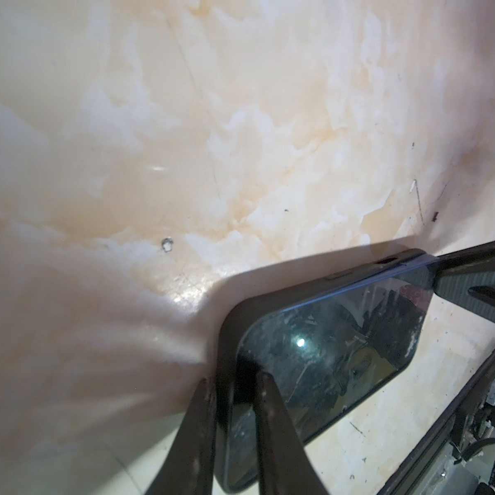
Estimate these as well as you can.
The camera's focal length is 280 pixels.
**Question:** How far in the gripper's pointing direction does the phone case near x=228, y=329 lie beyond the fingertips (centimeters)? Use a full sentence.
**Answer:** The axial distance from the jaws to the phone case near x=228, y=329 is 0.8 cm.

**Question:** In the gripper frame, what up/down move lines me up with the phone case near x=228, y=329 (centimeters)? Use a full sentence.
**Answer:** The TCP, moving up or down in the gripper's own frame to center on the phone case near x=228, y=329, needs to go 2.0 cm up.

